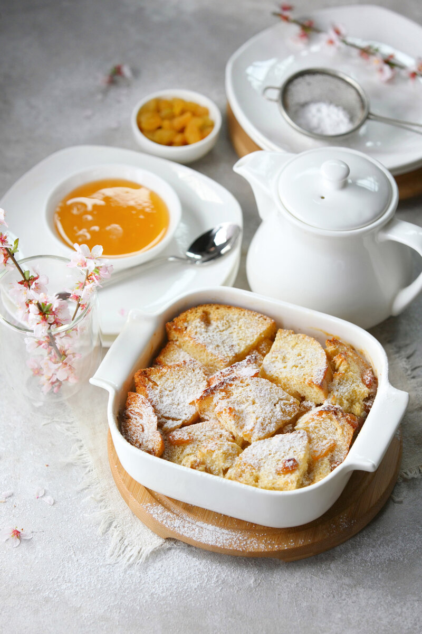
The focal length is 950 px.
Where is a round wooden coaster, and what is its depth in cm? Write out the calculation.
Location: (257, 535)
Opposite edges: (135, 514), (381, 507)
Span in the image = sqrt((381 - 135)^2 + (514 - 507)^2) = 246 px
Real span ≈ 18.2 cm
Distance = focal length * real span / span in the image = 950 * 18.2 / 246 = 70.3 cm
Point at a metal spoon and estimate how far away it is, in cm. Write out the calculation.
Location: (192, 254)
Opposite edges: (59, 298), (239, 234)
Span in the image = sqrt((239 - 59)^2 + (298 - 234)^2) = 191 px
Real span ≈ 17.4 cm
Distance = focal length * real span / span in the image = 950 * 17.4 / 191 = 86.5 cm
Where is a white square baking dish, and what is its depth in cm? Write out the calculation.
Location: (232, 492)
Opposite edges: (90, 380), (389, 444)
Span in the image = sqrt((389 - 90)^2 + (444 - 380)^2) = 306 px
Real span ≈ 21.6 cm
Distance = focal length * real span / span in the image = 950 * 21.6 / 306 = 67.1 cm
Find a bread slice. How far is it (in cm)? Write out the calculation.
Location: (220, 334)
Opposite edges: (167, 335), (275, 332)
Span in the image = sqrt((275 - 167)^2 + (335 - 332)^2) = 108 px
Real span ≈ 8.4 cm
Distance = focal length * real span / span in the image = 950 * 8.4 / 108 = 73.9 cm
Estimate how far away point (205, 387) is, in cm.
71.3
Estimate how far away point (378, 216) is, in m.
0.740
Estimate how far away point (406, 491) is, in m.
0.748
